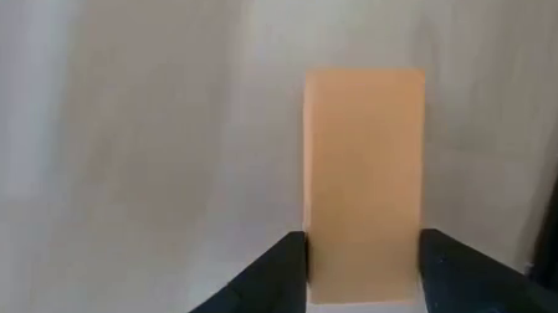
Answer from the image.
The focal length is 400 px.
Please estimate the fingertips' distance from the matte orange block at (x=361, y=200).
20 millimeters

